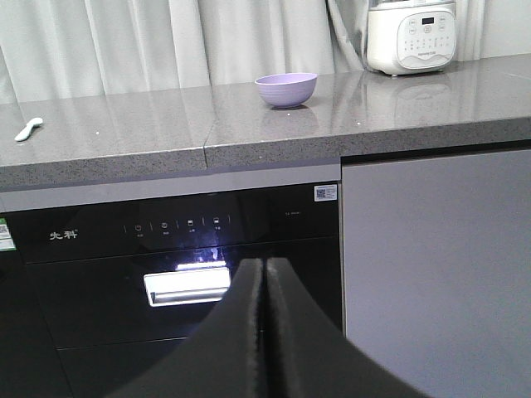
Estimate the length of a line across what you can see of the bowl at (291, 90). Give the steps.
Real size ~ 11.3 cm
Opposite edges: (258, 90), (313, 90)
Size in the image = 313 - 258 = 55 px
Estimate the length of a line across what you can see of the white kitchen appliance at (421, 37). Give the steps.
Real size ~ 22.0 cm
Opposite edges: (367, 37), (455, 37)
Size in the image = 455 - 367 = 88 px
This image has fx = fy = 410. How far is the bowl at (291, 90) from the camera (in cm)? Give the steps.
Distance = focal length * real size / size in the image = 410 * 11.3 / 55 = 84.2 cm
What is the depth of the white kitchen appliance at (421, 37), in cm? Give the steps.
Distance = focal length * real size / size in the image = 410 * 22.0 / 88 = 102.5 cm
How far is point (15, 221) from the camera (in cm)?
73.8
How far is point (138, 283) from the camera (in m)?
0.796
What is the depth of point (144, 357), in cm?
87.2
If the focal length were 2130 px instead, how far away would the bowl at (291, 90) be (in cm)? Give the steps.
Distance = focal length * real size / size in the image = 2130 * 11.3 / 55 = 437.6 cm
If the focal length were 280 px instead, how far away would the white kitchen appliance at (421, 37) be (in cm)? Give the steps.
Distance = focal length * real size / size in the image = 280 * 22.0 / 88 = 70.0 cm
